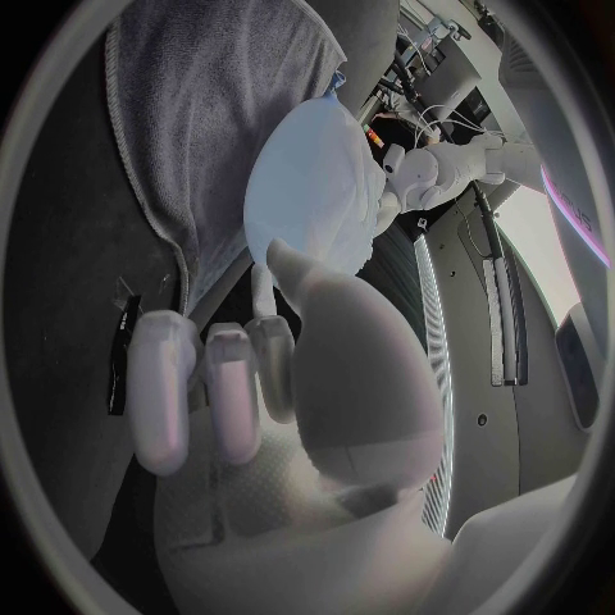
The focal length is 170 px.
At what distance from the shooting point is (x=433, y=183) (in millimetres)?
244

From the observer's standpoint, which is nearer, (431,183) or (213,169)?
(213,169)

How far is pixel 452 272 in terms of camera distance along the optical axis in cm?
138.7

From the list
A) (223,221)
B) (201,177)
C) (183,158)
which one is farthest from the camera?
(223,221)

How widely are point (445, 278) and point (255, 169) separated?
81.12 inches

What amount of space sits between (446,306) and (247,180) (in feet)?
6.150

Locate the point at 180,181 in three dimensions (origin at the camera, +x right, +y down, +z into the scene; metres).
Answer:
(-0.080, -0.066, 0.084)

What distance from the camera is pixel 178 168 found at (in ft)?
0.259

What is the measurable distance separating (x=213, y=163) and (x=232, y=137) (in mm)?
25

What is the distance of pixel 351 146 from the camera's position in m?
0.122

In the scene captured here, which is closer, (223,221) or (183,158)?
(183,158)

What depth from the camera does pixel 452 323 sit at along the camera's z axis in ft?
3.946

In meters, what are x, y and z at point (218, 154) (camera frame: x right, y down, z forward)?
(-0.071, -0.104, 0.114)

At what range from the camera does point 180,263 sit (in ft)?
0.470

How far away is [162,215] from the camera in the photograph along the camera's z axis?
0.091 m

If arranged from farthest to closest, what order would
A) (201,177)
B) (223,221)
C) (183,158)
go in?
(223,221) → (201,177) → (183,158)

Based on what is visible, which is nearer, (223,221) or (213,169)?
(213,169)

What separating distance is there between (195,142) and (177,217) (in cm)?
4.5

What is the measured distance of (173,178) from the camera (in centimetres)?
7.9

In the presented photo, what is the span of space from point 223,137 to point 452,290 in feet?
6.473

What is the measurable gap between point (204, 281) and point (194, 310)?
0.063m

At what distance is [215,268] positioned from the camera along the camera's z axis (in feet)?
0.782

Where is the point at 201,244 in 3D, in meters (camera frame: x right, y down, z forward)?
(-0.112, -0.056, 0.167)
